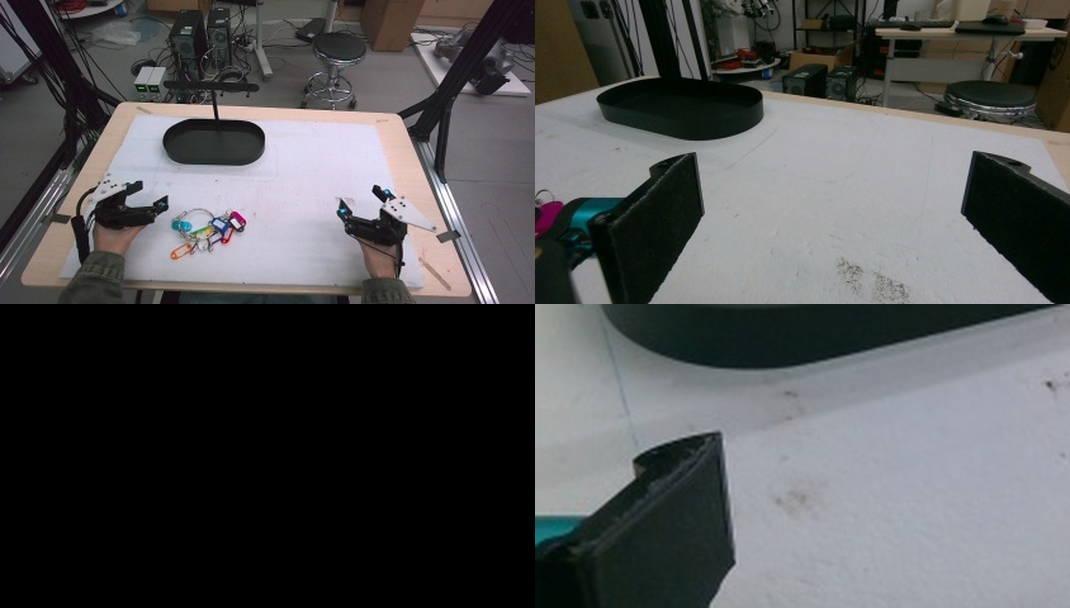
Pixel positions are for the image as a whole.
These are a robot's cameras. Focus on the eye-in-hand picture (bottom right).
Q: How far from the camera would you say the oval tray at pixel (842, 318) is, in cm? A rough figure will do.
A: 23cm.
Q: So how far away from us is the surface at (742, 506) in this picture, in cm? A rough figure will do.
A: 20cm.
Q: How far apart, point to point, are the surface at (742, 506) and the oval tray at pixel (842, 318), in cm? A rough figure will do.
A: 9cm.
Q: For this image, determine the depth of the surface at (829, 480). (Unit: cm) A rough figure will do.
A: 20cm.
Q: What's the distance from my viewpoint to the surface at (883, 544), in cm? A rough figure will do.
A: 18cm.
